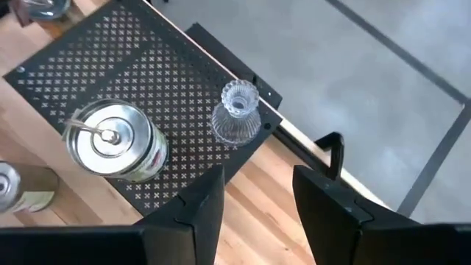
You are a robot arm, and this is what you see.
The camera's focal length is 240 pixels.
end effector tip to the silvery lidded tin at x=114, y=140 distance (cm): 17
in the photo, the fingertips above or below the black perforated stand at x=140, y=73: below
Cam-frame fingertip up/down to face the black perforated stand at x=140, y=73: up
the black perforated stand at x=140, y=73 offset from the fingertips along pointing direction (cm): 24
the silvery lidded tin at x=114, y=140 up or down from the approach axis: down
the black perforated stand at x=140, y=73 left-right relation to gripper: left
